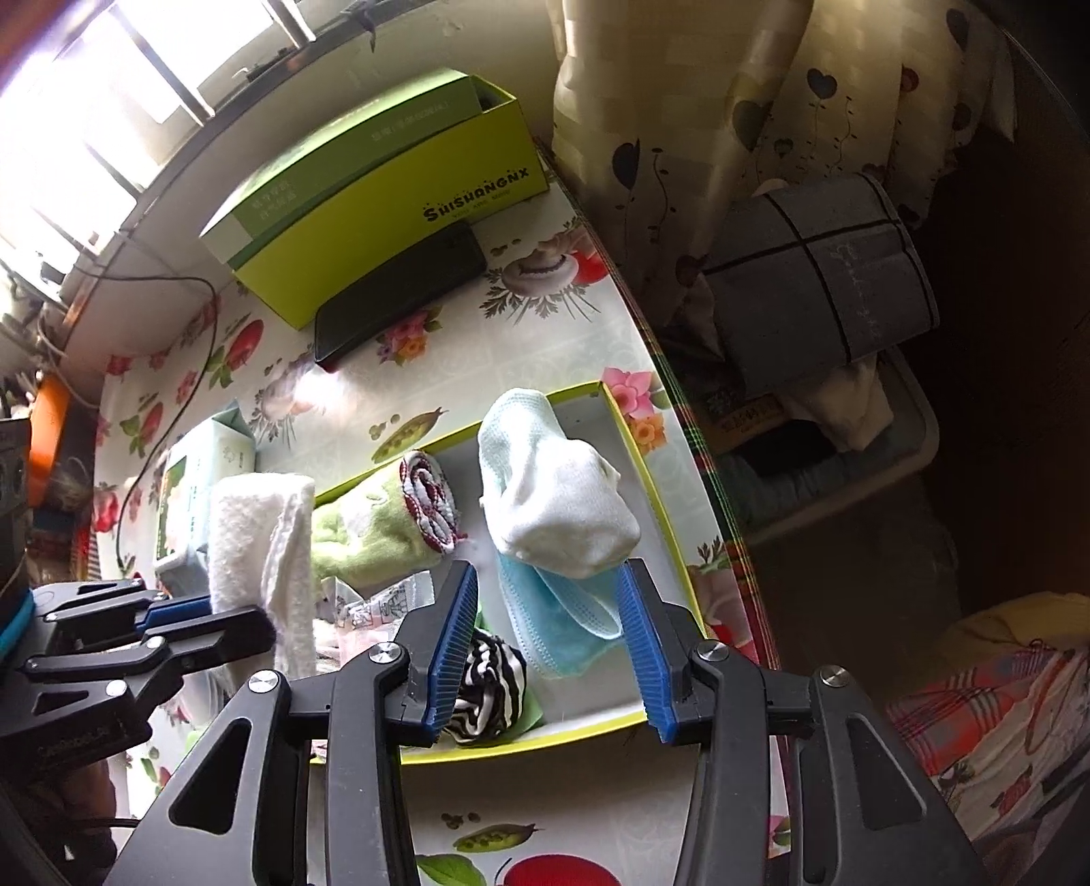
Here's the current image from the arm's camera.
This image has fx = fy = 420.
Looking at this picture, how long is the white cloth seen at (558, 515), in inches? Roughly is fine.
close to 3 inches
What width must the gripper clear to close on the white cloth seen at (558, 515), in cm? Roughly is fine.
6 centimetres or so.
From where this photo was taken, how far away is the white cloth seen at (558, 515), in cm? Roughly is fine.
16 centimetres, roughly.
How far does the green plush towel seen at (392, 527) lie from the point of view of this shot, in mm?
I'd say 190 millimetres.
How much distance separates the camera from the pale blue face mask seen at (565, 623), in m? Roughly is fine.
It's about 0.17 metres away.
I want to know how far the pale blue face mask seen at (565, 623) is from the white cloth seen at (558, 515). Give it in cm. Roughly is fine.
About 5 centimetres apart.
